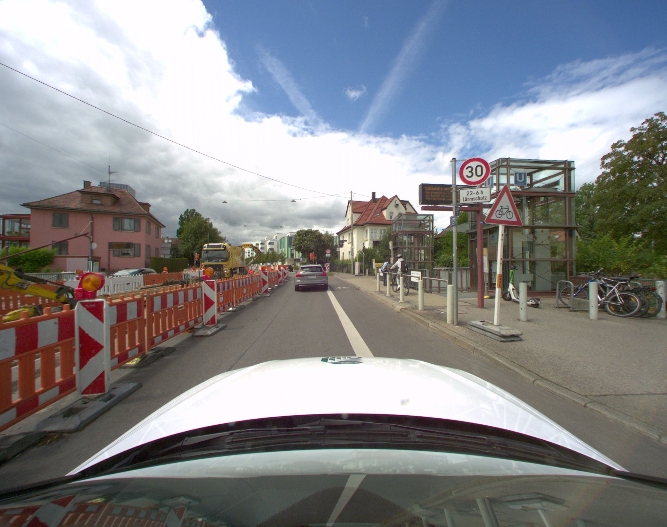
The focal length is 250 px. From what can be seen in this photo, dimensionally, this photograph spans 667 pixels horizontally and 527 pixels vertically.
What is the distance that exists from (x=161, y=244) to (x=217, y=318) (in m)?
42.8

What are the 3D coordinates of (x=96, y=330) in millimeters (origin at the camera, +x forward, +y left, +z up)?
(2802, 2716, -762)

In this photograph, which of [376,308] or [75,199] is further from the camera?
[75,199]

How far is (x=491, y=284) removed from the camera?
31.0 ft

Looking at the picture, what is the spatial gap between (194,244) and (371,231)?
3144cm

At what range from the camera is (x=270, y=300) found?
33.9ft

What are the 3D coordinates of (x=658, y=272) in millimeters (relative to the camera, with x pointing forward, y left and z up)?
(7161, -9193, -285)

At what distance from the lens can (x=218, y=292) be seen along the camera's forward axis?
7.21 m

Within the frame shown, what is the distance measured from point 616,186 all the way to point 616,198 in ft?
4.65

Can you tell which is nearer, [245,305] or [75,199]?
[245,305]

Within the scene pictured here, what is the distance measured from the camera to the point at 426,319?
571cm

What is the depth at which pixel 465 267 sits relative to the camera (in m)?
10.6

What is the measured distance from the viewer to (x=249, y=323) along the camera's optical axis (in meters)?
6.39

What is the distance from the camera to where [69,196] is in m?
27.3

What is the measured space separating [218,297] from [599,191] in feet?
135

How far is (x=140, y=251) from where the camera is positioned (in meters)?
28.5

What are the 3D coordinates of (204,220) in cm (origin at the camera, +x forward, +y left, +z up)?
(4751, 2541, 787)

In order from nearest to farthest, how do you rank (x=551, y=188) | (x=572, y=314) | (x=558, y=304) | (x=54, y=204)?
(x=572, y=314) → (x=558, y=304) → (x=551, y=188) → (x=54, y=204)

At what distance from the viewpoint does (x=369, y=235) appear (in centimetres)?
3812

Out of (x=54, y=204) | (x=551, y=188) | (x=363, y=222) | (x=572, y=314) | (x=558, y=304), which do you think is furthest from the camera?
(x=363, y=222)

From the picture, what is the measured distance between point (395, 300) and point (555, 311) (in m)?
4.21

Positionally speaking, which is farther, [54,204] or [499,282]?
[54,204]

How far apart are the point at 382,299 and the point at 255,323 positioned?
467 cm
